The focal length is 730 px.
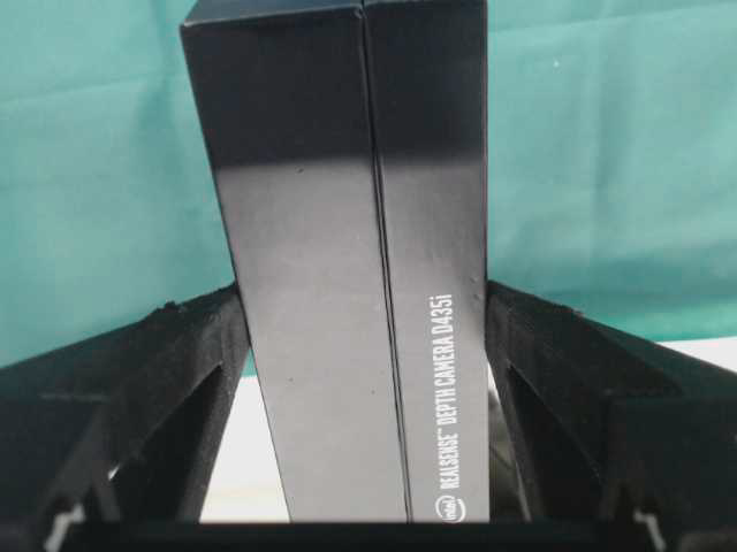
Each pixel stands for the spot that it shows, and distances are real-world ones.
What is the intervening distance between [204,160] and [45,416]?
38.4 cm

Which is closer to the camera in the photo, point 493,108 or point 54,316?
point 493,108

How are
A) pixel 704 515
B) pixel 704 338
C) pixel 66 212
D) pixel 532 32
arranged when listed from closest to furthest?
pixel 704 515 → pixel 532 32 → pixel 66 212 → pixel 704 338

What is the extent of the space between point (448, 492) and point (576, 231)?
35.3 centimetres

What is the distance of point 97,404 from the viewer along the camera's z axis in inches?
3.71

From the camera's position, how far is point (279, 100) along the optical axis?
0.13 m

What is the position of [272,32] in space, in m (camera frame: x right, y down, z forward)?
(-0.014, -0.040, 0.122)

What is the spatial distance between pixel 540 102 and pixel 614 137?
55 mm

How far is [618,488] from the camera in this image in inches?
3.54

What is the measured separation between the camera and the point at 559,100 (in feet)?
1.48

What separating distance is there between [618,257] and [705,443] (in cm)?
44.6

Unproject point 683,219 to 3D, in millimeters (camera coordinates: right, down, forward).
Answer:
(221, -35, 496)

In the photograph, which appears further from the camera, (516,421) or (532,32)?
(532,32)

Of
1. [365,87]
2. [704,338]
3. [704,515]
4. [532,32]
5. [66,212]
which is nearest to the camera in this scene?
[704,515]

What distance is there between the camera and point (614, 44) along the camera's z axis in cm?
43.4

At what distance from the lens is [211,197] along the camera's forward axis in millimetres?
475

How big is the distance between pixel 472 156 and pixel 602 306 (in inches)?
16.84

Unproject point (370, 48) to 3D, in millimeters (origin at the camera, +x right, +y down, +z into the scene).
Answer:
(2, -38, 125)

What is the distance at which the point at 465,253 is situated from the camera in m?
0.15

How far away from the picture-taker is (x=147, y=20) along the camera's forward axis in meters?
0.42

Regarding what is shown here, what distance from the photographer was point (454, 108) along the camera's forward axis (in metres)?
0.13

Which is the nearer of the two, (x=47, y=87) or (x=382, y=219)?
(x=382, y=219)

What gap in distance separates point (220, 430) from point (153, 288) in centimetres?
38.1
